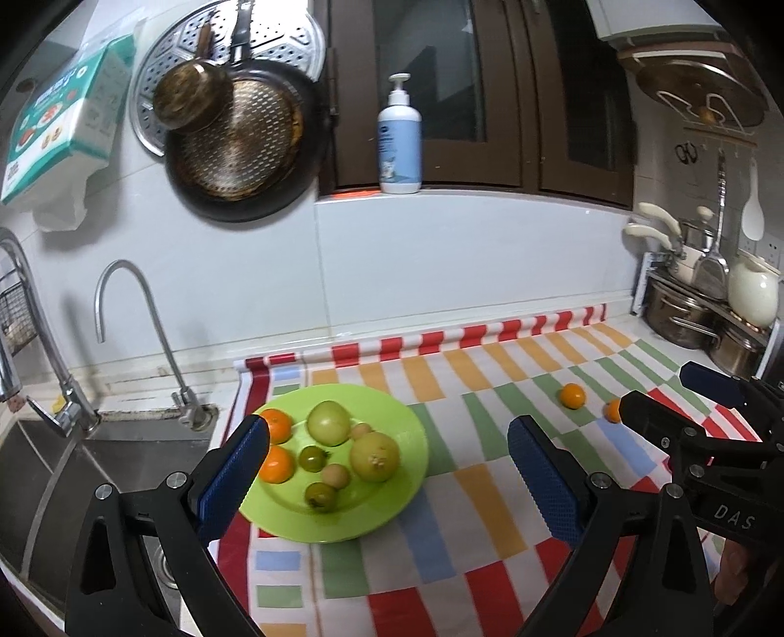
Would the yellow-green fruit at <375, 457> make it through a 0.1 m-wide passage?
Yes
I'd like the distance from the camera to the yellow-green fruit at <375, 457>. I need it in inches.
10.0
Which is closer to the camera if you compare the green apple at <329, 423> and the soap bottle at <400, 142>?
green apple
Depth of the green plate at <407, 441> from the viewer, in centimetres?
30.7
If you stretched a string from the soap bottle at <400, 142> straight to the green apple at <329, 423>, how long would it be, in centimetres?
36.8
